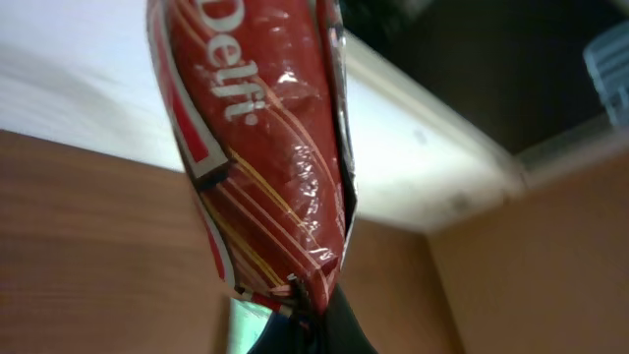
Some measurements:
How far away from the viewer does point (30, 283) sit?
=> 40.7 centimeters.
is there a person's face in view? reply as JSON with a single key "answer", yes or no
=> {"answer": "no"}
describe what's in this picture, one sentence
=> A shiny red packet with white lettering is pinched at its lower end by dark gripper fingers, with blurry brown, white and black surfaces behind it.
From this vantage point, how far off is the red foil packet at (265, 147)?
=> 7.0 centimeters.
